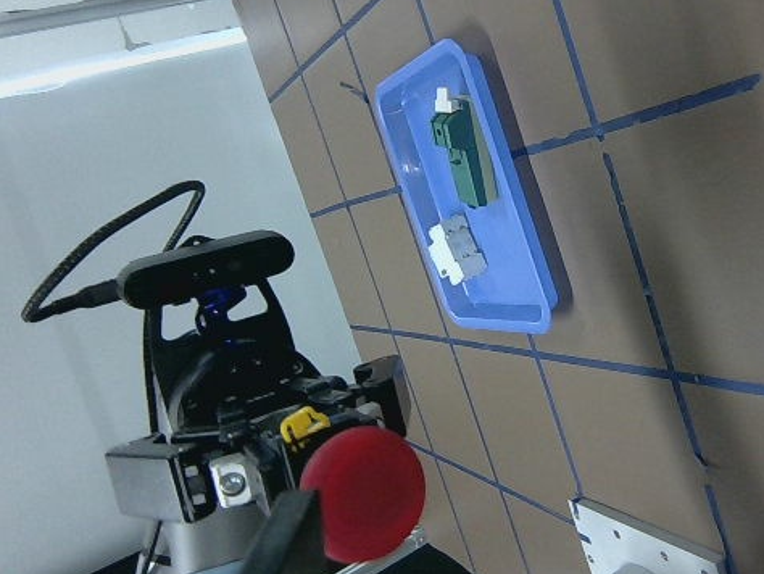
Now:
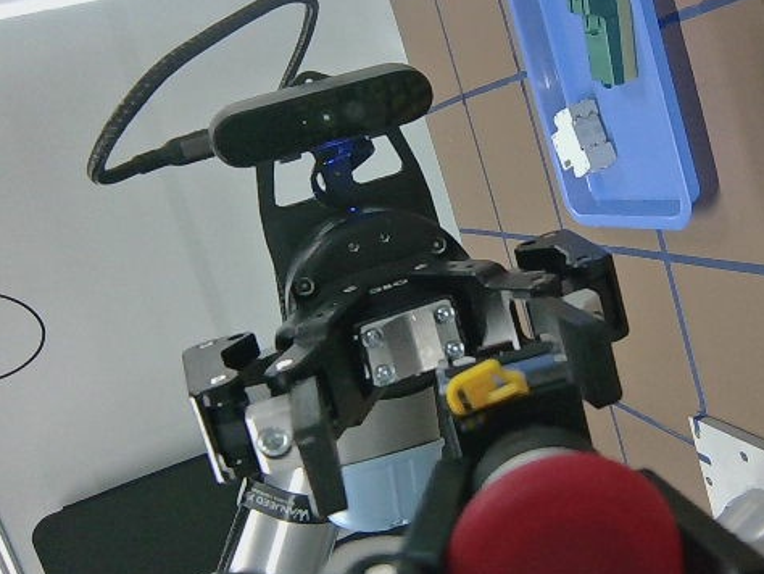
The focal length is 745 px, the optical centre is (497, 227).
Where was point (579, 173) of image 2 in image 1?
[455, 281]
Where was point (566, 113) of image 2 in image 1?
[439, 228]
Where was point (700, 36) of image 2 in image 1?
[545, 169]
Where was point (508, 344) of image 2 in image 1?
hidden
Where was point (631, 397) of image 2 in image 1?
[518, 483]
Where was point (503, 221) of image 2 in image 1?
[392, 319]
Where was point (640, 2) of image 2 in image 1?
[494, 139]
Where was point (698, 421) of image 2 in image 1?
[576, 503]
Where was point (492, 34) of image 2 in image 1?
[370, 151]
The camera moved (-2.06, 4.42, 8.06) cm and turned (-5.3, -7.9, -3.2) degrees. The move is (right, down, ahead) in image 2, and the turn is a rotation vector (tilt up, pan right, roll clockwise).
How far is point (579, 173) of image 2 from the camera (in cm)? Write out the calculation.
Match in image 1: (455, 281)
Lens distortion: small
With the camera's turn undone = (455, 281) rotated by (5.3, 7.9, 3.2) degrees = (557, 212)
Disparity in y = 212 - 173 = 39 px
Pixels from centre = 212 - 227 = -15 px
Depth = (focal length * move down - pixels from centre * move ahead) / disparity = (745 * 4.42 - (-15) * 8.06) / 39 = (3292.9 - (-120.9)) / 39 = 3413.8 / 39 = 87.5 cm
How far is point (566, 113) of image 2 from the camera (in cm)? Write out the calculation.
Match in image 1: (439, 228)
Lens distortion: small
With the camera's turn undone = (439, 228) rotated by (5.3, 7.9, 3.2) degrees = (544, 158)
Disparity in y = 158 - 113 = 45 px
Pixels from centre = 158 - 227 = -69 px
Depth = (focal length * move down - pixels from centre * move ahead) / disparity = (745 * 4.42 - (-69) * 8.06) / 45 = (3292.9 - (-556.14)) / 45 = 3849.04 / 45 = 85.5 cm
